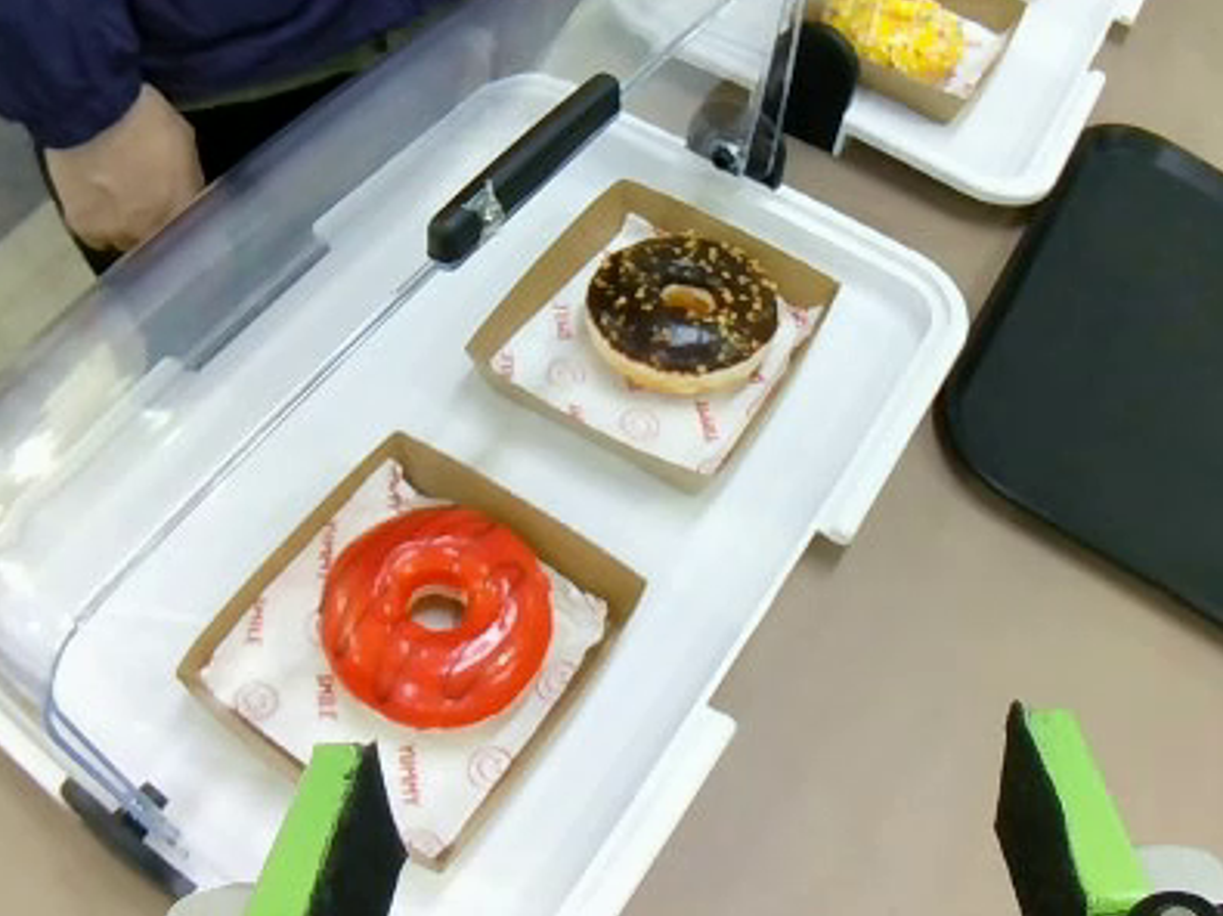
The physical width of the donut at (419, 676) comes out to 89 millimetres.
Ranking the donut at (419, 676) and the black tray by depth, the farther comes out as the black tray.
